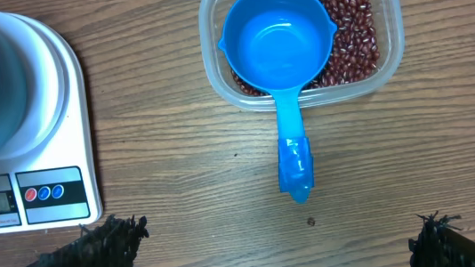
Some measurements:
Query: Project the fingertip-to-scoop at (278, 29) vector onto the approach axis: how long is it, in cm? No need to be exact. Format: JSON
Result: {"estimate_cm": 21}
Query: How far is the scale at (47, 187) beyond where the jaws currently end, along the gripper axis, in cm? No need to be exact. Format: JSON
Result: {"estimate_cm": 17}
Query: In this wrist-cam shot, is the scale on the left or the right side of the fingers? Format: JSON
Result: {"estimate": "left"}
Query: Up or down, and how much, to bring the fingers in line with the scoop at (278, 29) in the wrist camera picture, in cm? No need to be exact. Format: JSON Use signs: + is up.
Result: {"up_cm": 5}
